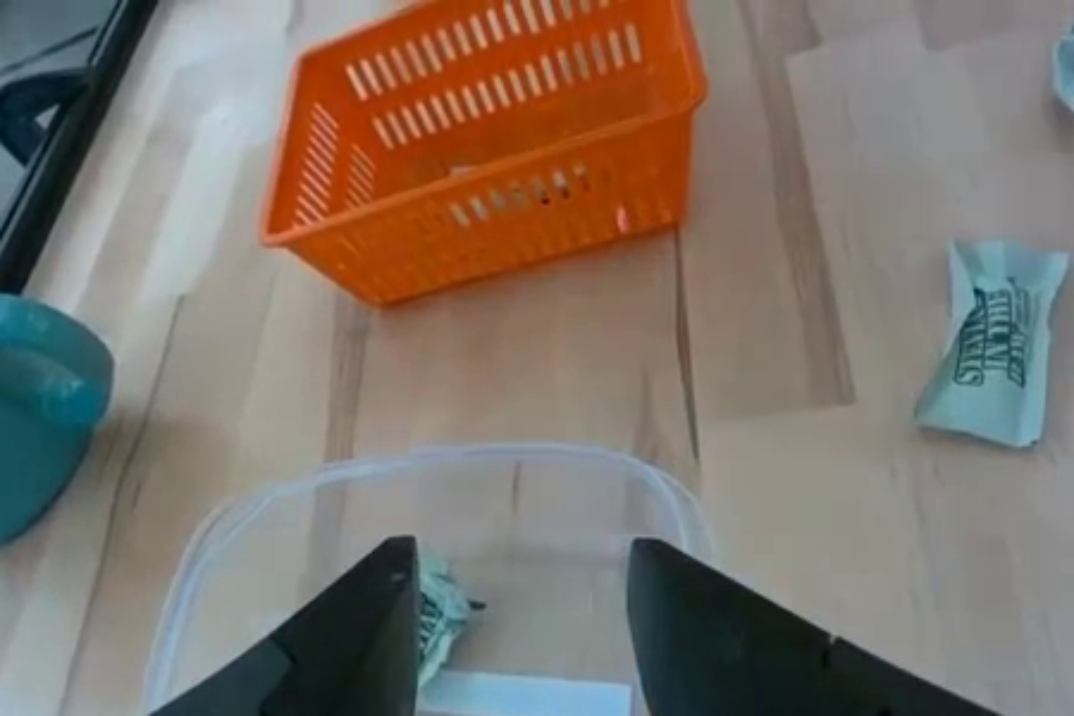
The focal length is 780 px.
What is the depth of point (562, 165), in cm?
23.7
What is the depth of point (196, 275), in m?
0.374
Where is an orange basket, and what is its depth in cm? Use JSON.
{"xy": [488, 139], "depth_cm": 33.4}
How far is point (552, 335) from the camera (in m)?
0.269
